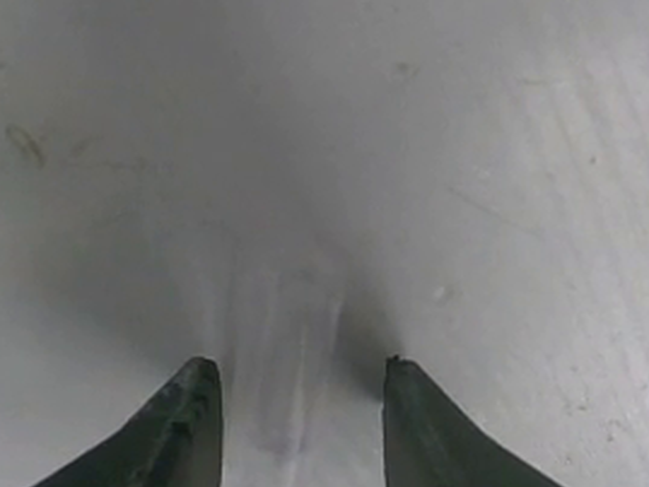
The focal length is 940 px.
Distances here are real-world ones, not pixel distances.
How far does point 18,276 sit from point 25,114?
27mm

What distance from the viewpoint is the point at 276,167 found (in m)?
0.134

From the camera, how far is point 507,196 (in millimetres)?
135

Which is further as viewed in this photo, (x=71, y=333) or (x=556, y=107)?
(x=71, y=333)

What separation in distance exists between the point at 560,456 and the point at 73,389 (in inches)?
3.23

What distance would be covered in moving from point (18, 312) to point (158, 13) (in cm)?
5.5

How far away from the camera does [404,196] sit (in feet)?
0.445

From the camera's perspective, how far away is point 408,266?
14.1 centimetres

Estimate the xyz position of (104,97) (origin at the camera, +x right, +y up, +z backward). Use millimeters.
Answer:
(-31, 20, -131)

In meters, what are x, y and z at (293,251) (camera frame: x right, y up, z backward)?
(-0.005, -0.001, -0.141)

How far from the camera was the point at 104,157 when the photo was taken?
135 millimetres

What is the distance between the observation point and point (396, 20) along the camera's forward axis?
0.407ft

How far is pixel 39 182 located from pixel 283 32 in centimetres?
4.3

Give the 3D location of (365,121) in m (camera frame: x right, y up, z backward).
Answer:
(0.006, 0.017, -0.131)

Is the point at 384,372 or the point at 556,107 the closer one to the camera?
the point at 556,107

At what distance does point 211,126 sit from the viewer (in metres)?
0.132

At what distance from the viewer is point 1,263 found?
14.4cm

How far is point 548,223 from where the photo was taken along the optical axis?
13.6 cm

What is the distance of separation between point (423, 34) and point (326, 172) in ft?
0.077

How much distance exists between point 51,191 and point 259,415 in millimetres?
50
